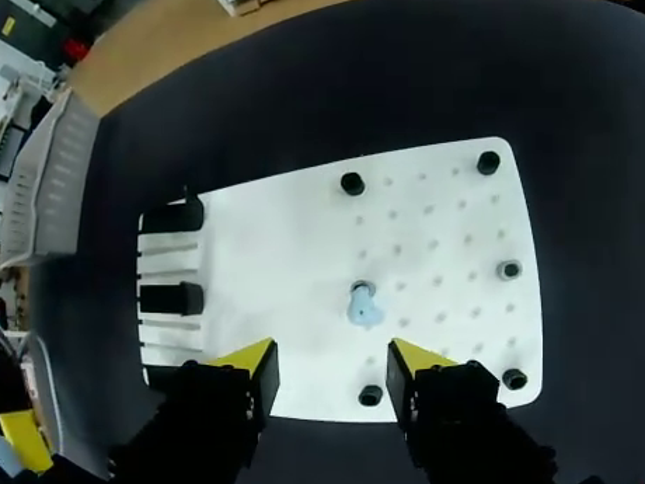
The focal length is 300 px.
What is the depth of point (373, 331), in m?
0.160
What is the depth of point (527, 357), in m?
0.134
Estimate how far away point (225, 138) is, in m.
0.221
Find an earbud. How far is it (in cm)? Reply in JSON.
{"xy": [363, 307], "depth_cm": 15.7}
